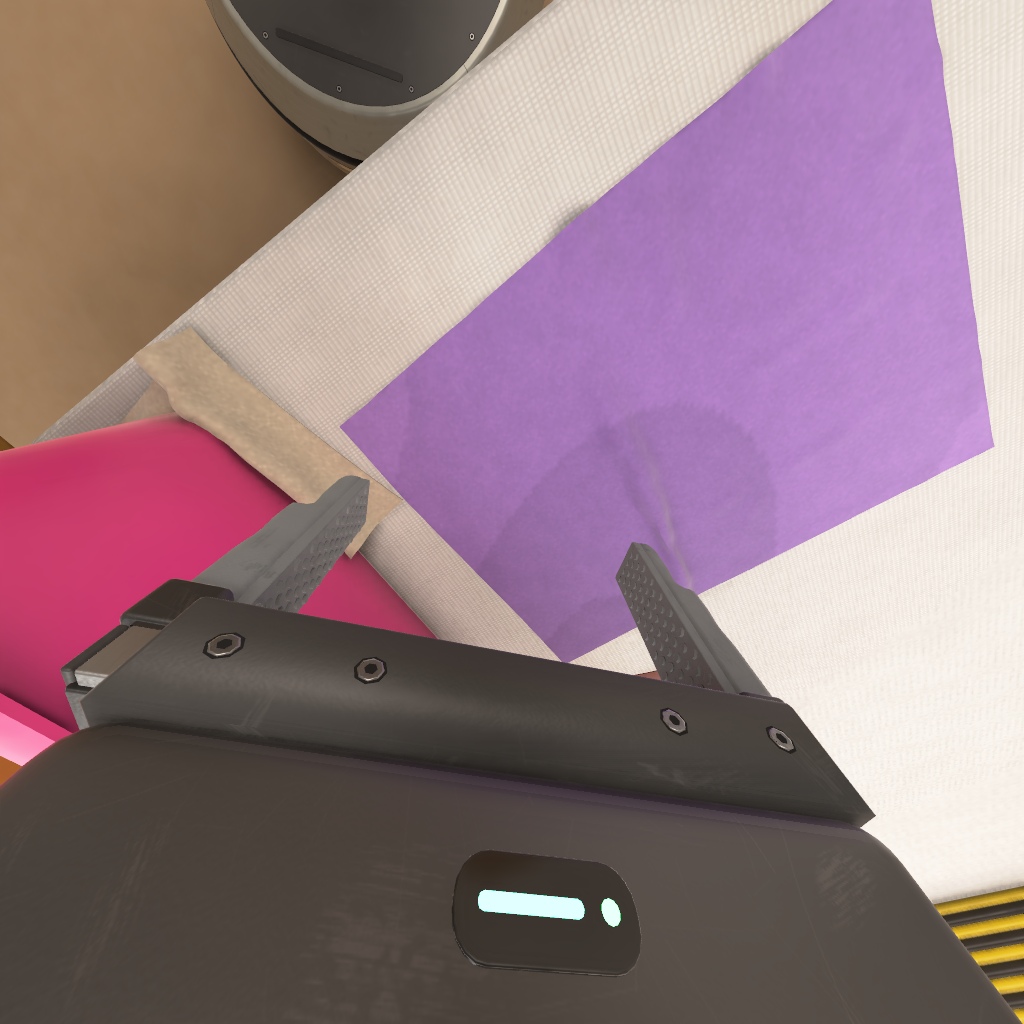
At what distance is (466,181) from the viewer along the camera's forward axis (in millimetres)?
232

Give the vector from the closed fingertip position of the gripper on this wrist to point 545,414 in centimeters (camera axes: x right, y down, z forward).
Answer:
(3.2, -8.8, 14.4)

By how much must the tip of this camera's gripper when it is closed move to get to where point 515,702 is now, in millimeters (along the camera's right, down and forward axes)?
(5, 21, -96)

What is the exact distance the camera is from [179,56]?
2.360 ft

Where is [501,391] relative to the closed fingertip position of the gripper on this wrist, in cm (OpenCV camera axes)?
(-0.4, -10.5, 13.5)

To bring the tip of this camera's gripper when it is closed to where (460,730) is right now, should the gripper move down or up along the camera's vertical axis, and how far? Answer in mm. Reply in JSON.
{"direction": "down", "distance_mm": 22}

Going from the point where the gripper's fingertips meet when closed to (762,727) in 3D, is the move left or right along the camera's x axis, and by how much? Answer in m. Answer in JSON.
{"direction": "right", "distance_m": 0.050}

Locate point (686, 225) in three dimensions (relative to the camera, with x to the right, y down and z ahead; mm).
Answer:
(117, -192, 242)

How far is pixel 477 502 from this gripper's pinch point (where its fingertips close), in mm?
180

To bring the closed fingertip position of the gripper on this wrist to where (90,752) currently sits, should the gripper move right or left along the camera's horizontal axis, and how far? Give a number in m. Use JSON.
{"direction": "left", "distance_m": 0.039}

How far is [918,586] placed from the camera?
1.244ft

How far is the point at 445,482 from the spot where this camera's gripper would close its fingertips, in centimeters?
18.1

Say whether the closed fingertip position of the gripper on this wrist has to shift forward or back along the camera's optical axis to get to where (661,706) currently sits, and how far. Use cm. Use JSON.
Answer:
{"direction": "back", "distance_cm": 8.9}

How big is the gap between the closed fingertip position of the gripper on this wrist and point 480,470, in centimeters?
17.2

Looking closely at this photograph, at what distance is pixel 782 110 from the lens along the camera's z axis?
0.717 ft

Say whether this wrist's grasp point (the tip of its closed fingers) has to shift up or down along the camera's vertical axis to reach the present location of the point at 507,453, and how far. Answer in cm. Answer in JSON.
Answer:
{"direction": "up", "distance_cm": 5.9}

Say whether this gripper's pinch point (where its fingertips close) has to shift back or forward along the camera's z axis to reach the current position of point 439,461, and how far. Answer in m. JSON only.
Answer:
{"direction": "forward", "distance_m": 0.160}

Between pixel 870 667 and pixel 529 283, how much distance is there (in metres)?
0.571

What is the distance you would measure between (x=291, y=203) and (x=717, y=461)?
1075 mm

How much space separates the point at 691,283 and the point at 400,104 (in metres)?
0.652
